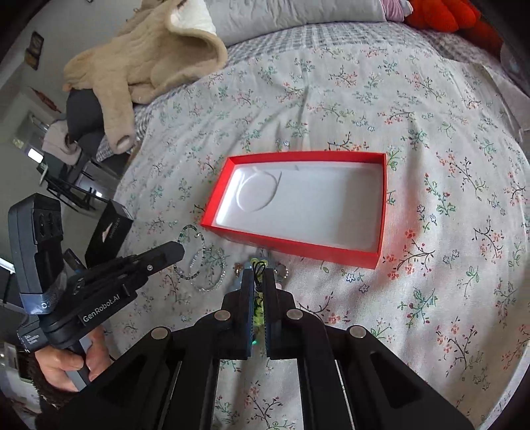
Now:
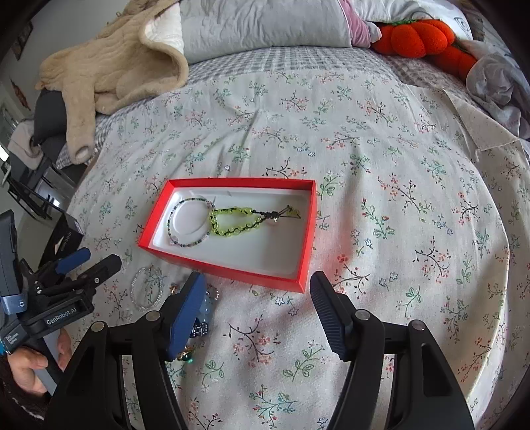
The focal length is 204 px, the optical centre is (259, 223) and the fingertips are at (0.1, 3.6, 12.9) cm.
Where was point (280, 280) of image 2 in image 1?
[357, 253]
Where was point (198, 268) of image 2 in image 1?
[266, 245]
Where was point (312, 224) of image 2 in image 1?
[385, 197]
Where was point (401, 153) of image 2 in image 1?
[455, 129]
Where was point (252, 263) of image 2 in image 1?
[326, 237]
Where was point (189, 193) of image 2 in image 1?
[252, 170]
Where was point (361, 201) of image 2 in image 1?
[424, 176]
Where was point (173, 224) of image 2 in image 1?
[237, 201]
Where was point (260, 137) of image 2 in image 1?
[316, 112]
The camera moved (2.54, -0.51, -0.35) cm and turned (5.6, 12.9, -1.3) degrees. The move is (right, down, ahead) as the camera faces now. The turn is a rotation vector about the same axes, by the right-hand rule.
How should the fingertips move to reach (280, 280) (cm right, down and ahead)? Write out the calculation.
Match in image 1: (357, 253)
Lens distortion: too large to triangulate
Estimated depth ≈ 14.3 cm
Right of the camera = (x - centre x) * depth / focal length = (280 - 259) * 14.3 / 204 = 1.5 cm
Down from the camera = (y - centre y) * depth / focal length = (280 - 223) * 14.3 / 204 = 4.0 cm
From the fingertips = (right, down, depth) - fingertips = (1.5, 4.0, 14.3) - (0.1, 3.6, 12.9) = (1.4, 0.4, 1.4) cm
If I closed now, would that point be between the fingertips? maybe
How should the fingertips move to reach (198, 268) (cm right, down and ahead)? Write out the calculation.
Match in image 1: (266, 245)
Lens distortion: too large to triangulate
Estimated depth ≈ 20.1 cm
Right of the camera ≈ -6.2 cm
Down from the camera ≈ 4.6 cm
From the fingertips = (right, down, depth) - fingertips = (-6.2, 4.6, 20.1) - (0.1, 3.6, 12.9) = (-6.3, 1.0, 7.2) cm
If I closed now, would that point be between the fingertips? no
